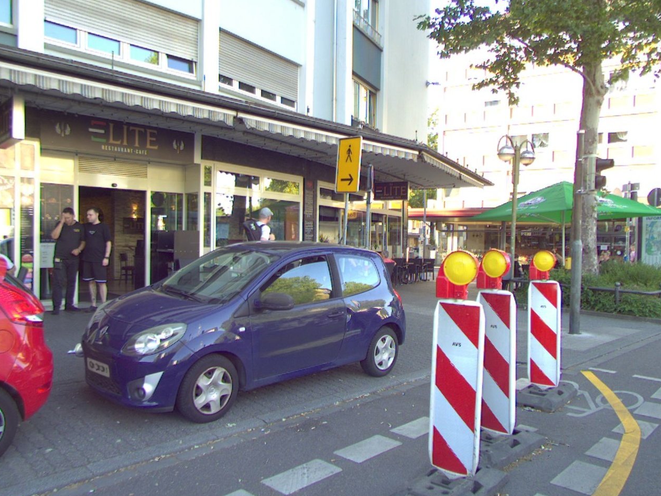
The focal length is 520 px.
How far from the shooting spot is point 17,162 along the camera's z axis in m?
8.35

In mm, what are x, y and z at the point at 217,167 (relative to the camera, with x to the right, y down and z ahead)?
(-2446, -1670, 11122)

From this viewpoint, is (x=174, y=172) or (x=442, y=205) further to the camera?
(x=442, y=205)

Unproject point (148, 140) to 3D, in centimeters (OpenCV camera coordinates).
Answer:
(-356, -201, 996)

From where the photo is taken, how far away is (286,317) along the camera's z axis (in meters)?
4.88

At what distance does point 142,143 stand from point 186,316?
6578 millimetres

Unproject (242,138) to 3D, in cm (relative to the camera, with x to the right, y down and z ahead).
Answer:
(-197, -236, 1154)

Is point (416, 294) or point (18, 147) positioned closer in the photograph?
point (18, 147)

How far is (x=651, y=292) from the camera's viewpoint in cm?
1129

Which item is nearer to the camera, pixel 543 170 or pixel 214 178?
pixel 214 178

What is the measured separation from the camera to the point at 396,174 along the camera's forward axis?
58.5 feet

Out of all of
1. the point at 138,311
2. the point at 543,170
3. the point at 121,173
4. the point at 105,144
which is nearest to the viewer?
the point at 138,311

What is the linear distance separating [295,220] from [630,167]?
2512 centimetres

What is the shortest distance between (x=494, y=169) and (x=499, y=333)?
27143mm

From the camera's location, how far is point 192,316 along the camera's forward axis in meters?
4.28

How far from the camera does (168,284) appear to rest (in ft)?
16.8

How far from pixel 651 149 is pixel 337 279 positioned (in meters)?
31.2

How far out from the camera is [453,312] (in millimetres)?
10911

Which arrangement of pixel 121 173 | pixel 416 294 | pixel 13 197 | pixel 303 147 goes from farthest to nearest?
pixel 416 294, pixel 303 147, pixel 121 173, pixel 13 197

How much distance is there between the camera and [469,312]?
35.9 ft

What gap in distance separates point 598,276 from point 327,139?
6.69 m

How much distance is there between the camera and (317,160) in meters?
14.4

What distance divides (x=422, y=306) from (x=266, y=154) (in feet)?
16.4
